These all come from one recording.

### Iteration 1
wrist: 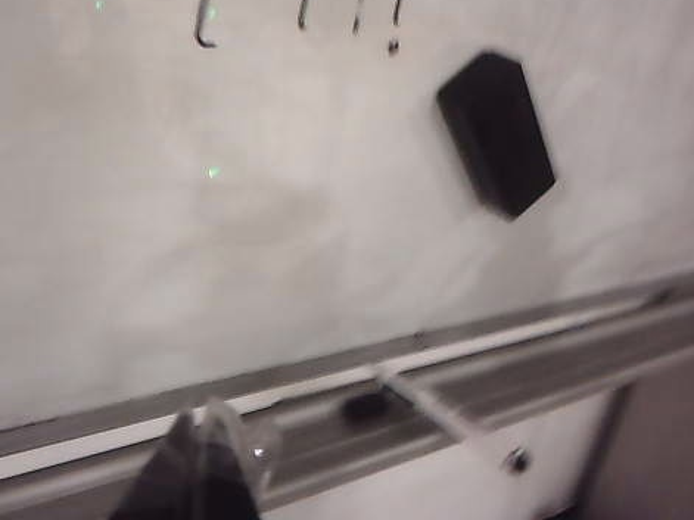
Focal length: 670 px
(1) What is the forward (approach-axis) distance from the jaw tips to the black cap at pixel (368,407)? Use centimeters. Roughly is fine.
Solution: About 28 cm.

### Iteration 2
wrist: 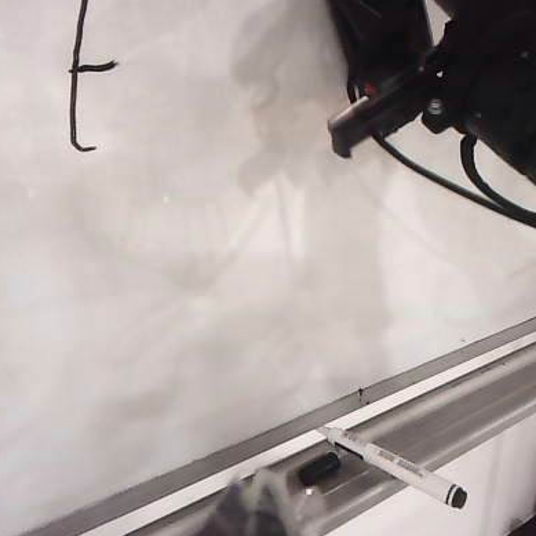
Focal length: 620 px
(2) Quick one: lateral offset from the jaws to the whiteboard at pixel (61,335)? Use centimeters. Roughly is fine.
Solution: Left by 13 cm.

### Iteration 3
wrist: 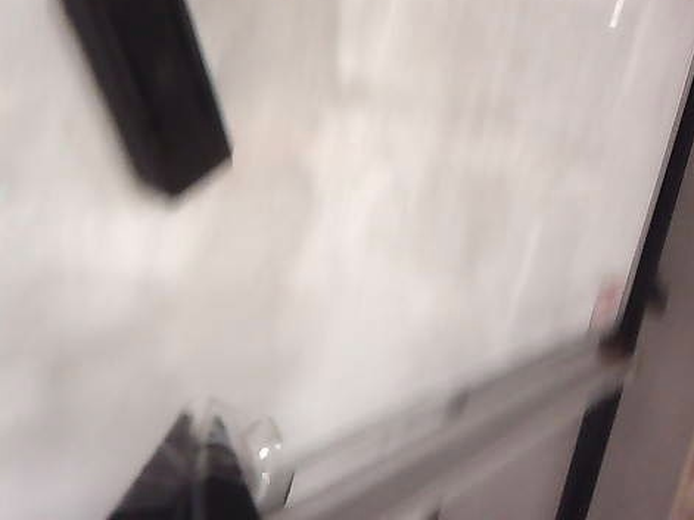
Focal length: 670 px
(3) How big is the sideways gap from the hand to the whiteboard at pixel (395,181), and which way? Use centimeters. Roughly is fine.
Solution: Right by 11 cm.
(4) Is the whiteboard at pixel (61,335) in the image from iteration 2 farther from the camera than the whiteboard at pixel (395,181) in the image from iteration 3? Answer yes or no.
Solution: No.

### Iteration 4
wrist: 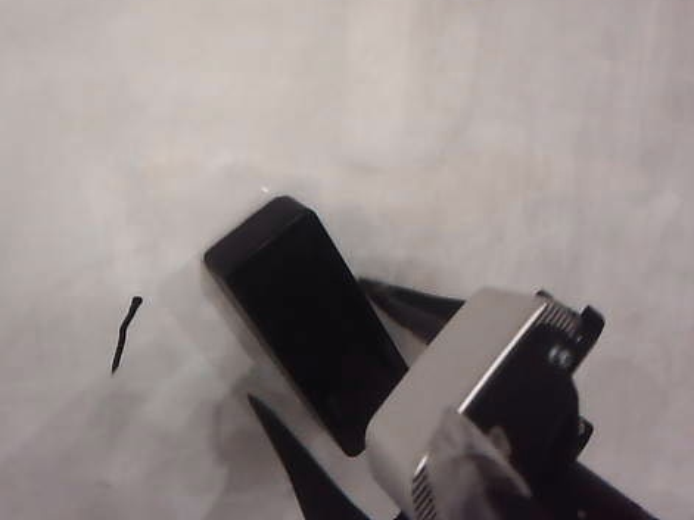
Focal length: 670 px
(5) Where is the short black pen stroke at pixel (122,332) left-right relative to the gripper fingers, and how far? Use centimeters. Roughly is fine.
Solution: Left by 5 cm.
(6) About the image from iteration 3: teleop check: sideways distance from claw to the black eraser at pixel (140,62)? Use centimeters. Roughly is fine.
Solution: Left by 5 cm.
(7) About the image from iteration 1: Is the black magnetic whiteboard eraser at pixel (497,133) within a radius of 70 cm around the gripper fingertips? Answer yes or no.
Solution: Yes.
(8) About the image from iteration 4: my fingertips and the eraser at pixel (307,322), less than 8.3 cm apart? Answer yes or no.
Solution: No.
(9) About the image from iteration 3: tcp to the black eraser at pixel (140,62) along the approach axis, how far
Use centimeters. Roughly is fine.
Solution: About 24 cm.
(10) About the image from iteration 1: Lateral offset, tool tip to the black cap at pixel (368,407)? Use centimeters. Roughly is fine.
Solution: Right by 9 cm.
